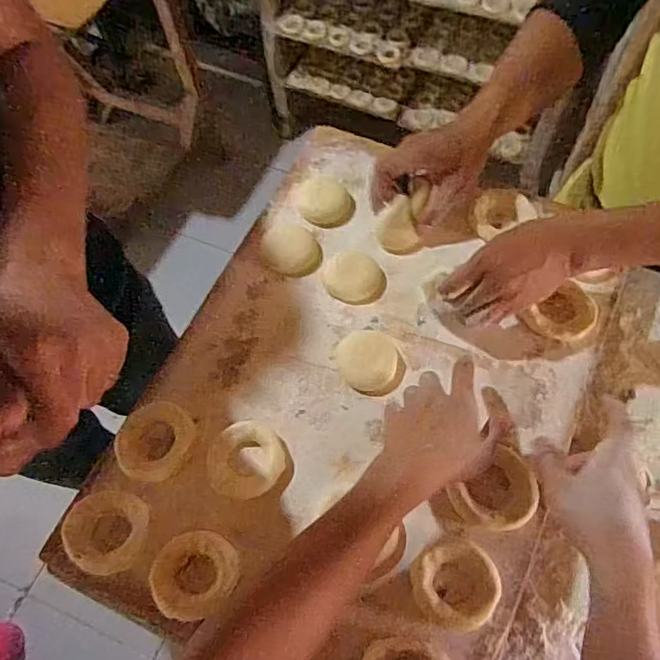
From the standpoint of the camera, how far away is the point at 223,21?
184.6 cm

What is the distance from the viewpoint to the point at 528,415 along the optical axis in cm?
52.7

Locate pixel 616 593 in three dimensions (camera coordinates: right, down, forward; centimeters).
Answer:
(21.2, 19.5, 35.7)

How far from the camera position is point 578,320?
1.832 ft

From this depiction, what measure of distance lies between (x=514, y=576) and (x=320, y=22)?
1705 millimetres

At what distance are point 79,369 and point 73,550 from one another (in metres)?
0.211

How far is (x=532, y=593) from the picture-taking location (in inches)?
19.31

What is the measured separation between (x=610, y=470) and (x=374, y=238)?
1.187ft

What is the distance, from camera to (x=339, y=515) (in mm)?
405

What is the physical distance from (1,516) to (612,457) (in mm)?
1637

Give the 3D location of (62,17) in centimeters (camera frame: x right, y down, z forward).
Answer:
(-70.9, -81.4, 155.7)

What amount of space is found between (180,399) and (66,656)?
1.157m

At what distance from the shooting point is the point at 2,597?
1.412 metres

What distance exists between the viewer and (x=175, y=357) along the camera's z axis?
574 millimetres

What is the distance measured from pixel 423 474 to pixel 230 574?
205 mm

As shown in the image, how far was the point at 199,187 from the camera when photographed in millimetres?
1978

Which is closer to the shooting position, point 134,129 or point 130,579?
point 130,579

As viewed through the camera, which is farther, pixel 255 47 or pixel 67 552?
pixel 255 47

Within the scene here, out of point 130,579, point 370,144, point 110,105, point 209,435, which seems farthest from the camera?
point 110,105

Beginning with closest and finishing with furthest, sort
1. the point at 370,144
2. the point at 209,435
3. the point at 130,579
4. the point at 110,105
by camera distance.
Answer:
the point at 130,579, the point at 209,435, the point at 370,144, the point at 110,105

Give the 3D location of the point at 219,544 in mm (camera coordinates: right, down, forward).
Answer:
(-103, 201, 470)

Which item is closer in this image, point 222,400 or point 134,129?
point 222,400

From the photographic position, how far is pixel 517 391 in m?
0.542
